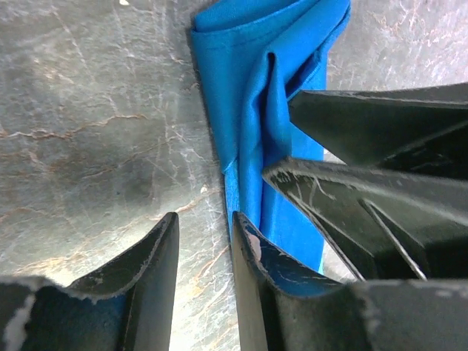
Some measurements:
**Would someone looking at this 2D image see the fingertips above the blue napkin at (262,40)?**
No

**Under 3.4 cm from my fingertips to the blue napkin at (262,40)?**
No

